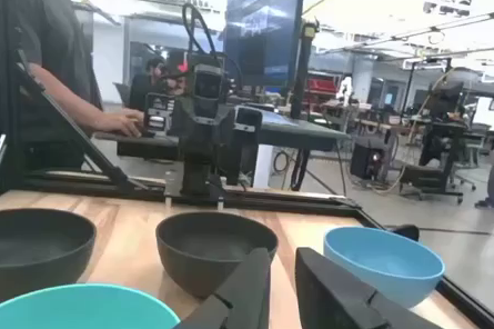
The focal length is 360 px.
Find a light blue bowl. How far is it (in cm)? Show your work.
Pixel: (396, 265)
Edge pixels: (339, 227), (433, 289)
Apparent span = √((433 − 339)² + (289 − 227)²) = 113 px
Physical span ≈ 14.8 cm
Distance = focal length × physical span / apparent span = 360 × 14.8 / 113 = 47.2 cm
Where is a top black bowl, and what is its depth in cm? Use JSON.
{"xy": [4, 252], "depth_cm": 40.9}
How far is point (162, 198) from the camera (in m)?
0.752
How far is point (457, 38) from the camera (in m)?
4.597
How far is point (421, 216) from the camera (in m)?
3.735
